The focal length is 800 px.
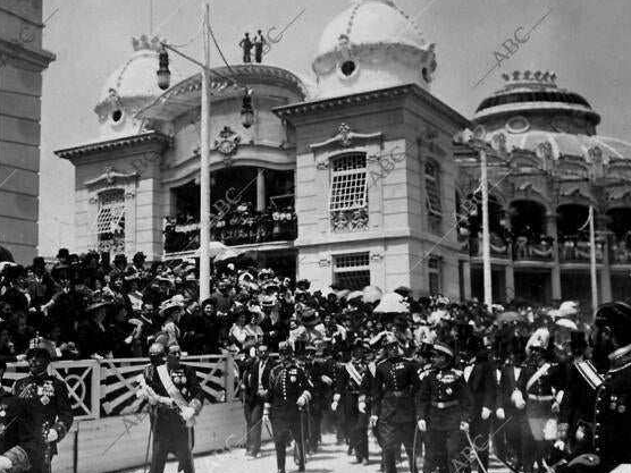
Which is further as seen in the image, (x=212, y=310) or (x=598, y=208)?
(x=598, y=208)

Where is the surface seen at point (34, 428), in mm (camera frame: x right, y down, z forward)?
(-2301, 1571, 6555)

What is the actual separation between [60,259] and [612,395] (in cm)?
1180

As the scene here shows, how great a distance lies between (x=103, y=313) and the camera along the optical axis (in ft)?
37.5

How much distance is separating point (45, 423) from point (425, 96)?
2130 centimetres

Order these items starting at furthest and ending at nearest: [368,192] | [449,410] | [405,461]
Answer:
[368,192] > [405,461] > [449,410]

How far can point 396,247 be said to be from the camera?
1019 inches

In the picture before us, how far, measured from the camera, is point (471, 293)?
3672 centimetres

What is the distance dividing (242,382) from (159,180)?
18.9m

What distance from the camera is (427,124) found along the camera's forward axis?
90.6ft

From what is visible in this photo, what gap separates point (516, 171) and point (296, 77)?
1487 centimetres

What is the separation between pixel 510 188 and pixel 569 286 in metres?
6.41

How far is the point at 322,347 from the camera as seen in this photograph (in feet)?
45.2

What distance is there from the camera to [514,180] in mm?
38771

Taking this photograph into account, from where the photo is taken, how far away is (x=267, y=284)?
65.1 ft

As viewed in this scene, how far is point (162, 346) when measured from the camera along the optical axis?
31.6 ft

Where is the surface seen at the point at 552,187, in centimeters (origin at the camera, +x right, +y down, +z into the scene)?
(1170, -242, 3996)

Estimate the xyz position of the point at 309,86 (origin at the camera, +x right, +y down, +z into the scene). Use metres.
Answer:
(-0.22, -5.34, 28.64)

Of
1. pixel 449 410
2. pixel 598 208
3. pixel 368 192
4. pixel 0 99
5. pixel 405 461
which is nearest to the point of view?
pixel 449 410

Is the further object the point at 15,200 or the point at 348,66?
the point at 348,66

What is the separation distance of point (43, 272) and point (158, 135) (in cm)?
1885

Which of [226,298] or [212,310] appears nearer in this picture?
[212,310]

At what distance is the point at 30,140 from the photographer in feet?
51.1
